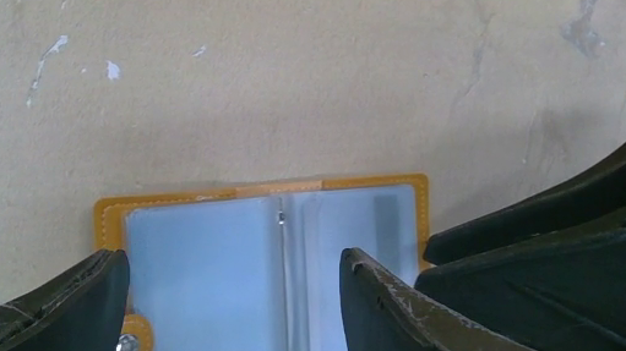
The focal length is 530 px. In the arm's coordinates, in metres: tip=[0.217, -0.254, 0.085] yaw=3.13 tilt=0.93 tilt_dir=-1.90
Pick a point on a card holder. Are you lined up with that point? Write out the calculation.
Card holder: at (234, 247)
Going straight down, the gripper lands at: (178, 242)
Error right in the image ~ 0.024 m
Error up in the image ~ -0.003 m
Image right, in the arm's axes = (cos(yaw), sin(yaw)) = (cos(3.13), sin(3.13)) = (-1.000, 0.012)
Image up, in the arm's axes = (-sin(yaw), cos(yaw)) = (-0.012, -1.000)
Move = error right * image right + error up * image up = 0.024 * (-1.000, 0.012) + (-0.003) * (-0.012, -1.000) = (-0.024, 0.003) m
Target = tip + move = (0.217, -0.254) + (-0.024, 0.003) = (0.193, -0.251) m
Distance to move = sqrt((-0.024)**2 + 0.003**2) = 0.024 m
Lined up (within 0.02 m)? 0.024 >= 0.02, so no
